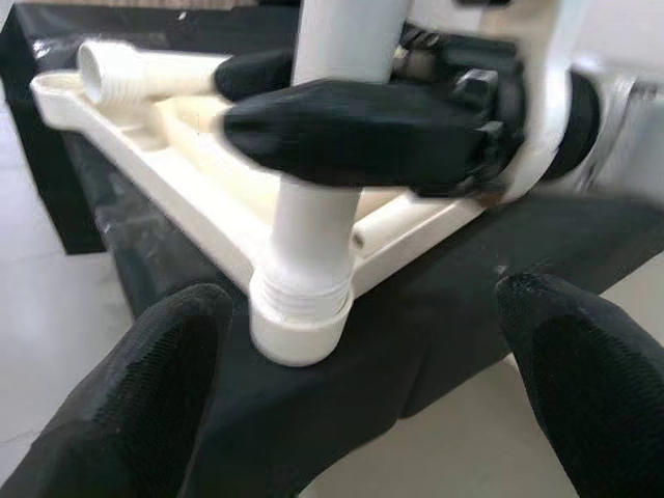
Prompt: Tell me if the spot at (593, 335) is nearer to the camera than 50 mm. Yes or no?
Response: no

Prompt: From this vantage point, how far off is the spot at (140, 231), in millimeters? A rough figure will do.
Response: 295

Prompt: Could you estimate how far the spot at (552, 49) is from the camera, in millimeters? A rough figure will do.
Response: 136

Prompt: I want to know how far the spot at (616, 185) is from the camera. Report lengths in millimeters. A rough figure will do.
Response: 175

